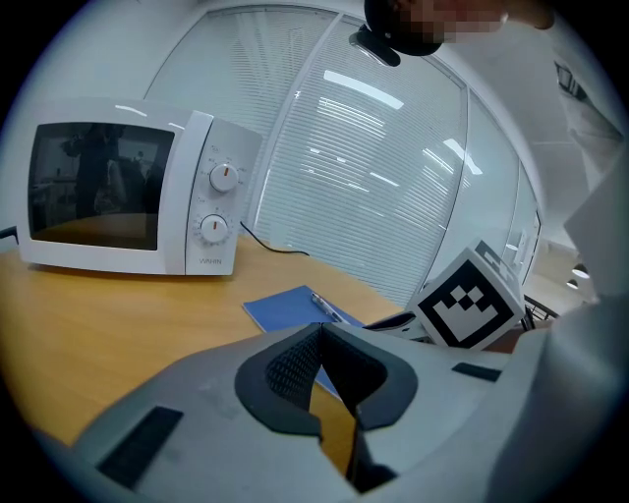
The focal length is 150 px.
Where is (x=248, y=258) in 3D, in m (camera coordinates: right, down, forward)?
(-0.182, 0.021, 0.373)

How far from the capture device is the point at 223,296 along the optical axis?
0.684ft

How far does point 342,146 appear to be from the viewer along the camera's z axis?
0.60 metres

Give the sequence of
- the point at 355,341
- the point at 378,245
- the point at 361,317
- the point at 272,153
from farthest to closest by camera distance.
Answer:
the point at 378,245, the point at 272,153, the point at 361,317, the point at 355,341

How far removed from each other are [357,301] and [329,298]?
7.2cm

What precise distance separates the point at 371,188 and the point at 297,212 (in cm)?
37.9

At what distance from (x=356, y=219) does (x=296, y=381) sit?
27.50 inches

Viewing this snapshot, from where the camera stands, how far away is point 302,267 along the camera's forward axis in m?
0.44

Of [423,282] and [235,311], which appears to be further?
[423,282]

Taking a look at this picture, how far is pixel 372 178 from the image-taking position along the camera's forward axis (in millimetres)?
650

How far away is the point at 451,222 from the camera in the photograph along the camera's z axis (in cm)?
73.4

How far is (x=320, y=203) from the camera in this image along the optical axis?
0.67 metres

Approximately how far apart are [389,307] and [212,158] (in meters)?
0.47

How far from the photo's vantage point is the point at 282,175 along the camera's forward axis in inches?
24.41

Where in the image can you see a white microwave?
(118, 191)

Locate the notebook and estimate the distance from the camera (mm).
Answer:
[283,309], 228 mm

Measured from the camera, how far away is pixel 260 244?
1.619ft

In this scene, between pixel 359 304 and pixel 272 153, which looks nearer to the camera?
pixel 359 304

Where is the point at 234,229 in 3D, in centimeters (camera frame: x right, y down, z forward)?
(-13.3, -3.5, 22.0)
